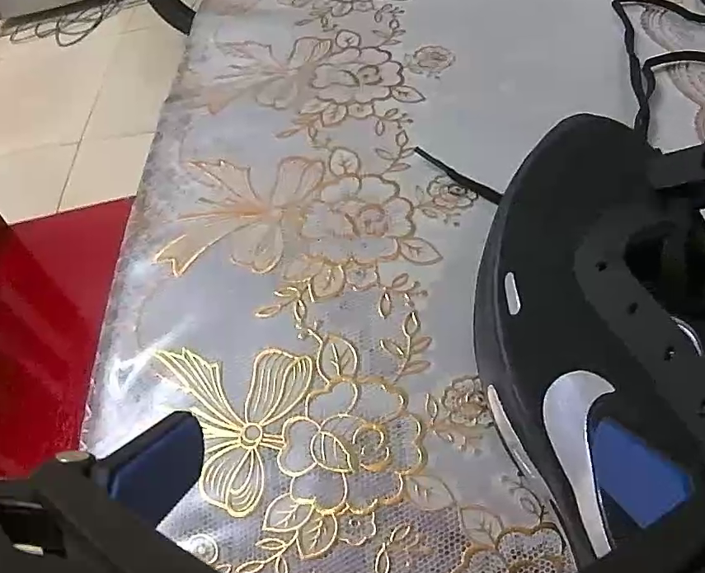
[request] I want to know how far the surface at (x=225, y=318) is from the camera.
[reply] about 28.2 cm
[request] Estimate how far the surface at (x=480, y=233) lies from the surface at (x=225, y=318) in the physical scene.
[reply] about 12.9 cm
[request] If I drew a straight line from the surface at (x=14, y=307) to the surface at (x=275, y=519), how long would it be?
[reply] about 63.3 cm
